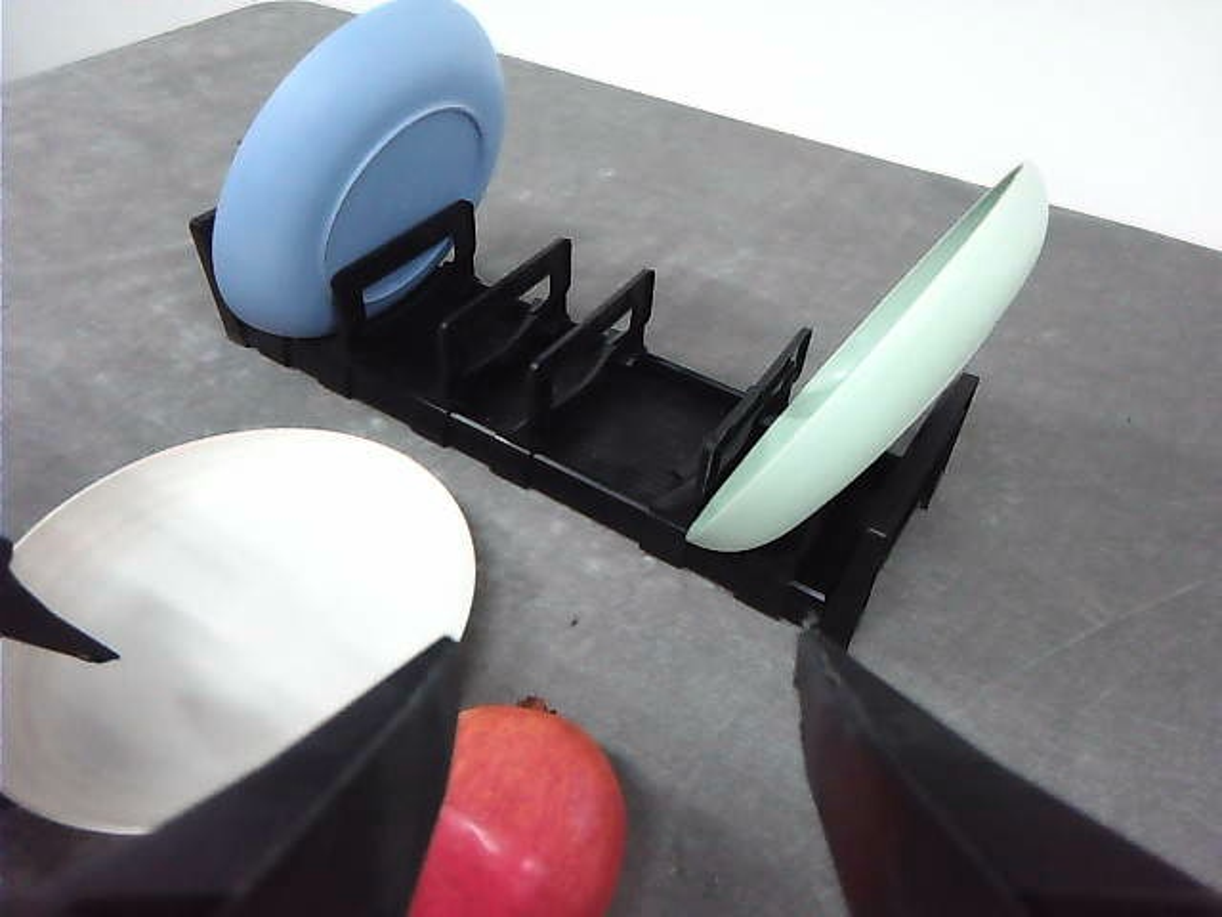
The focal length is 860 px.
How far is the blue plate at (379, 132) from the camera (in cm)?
42.2
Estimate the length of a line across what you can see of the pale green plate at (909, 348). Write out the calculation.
Real size ≈ 16.4 cm
Opposite edges: (727, 549), (1045, 198)
Size in the image = √((1045 − 727)² + (549 − 198)²) = 474 px
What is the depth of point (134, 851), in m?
0.073
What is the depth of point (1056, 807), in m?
0.080
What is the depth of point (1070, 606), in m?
0.397
